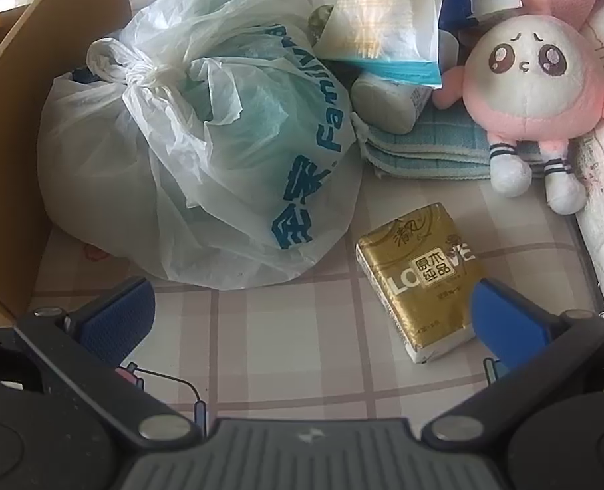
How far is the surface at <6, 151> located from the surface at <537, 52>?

About 13.1 inches.

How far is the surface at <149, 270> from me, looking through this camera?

About 11.5 inches.

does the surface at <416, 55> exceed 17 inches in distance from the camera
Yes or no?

No.

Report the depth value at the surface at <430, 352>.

About 9.5 inches.

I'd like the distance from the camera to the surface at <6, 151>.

About 10.7 inches.

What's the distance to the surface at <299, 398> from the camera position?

About 9.9 inches.

